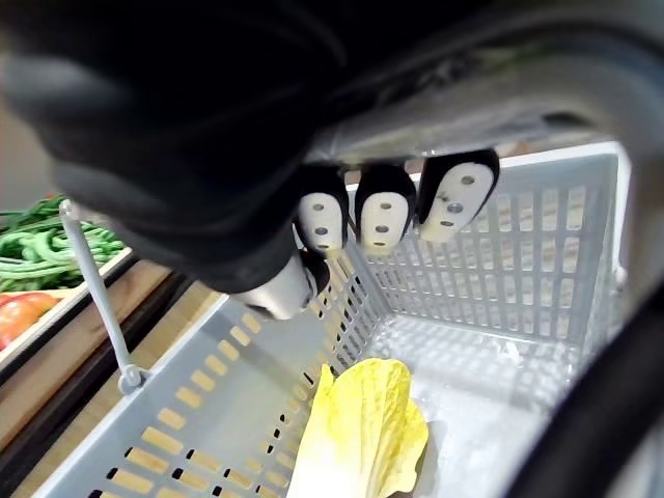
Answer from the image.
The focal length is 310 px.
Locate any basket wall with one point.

column 187, row 437

